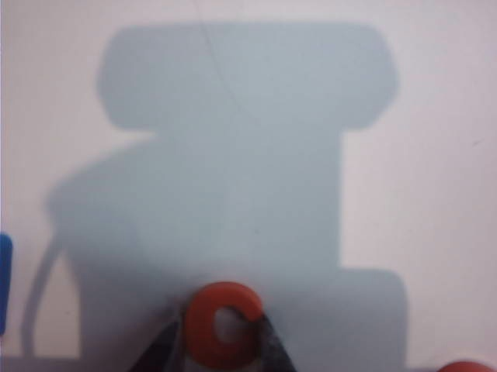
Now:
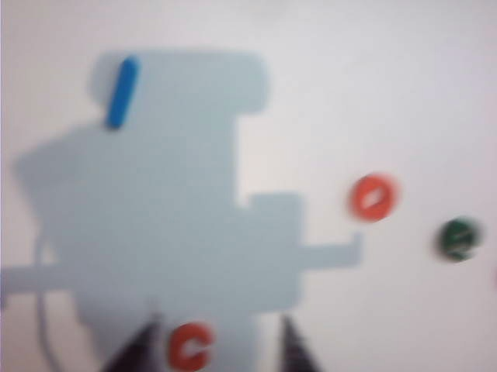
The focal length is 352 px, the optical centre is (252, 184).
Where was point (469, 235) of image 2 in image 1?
out of view
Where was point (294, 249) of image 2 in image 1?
out of view
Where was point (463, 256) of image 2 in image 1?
out of view
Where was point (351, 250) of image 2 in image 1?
out of view
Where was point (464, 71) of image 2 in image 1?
out of view
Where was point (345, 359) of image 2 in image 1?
out of view
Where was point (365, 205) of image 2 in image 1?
out of view
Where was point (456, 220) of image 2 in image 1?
out of view
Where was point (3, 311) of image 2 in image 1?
out of view
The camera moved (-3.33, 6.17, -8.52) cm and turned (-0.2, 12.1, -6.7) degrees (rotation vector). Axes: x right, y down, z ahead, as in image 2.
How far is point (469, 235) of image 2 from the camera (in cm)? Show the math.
In image 1: out of view, so can't triangulate
Estimated depth ≈ 20.6 cm
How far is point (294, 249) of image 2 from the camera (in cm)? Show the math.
In image 1: out of view, so can't triangulate
Estimated depth ≈ 19.1 cm
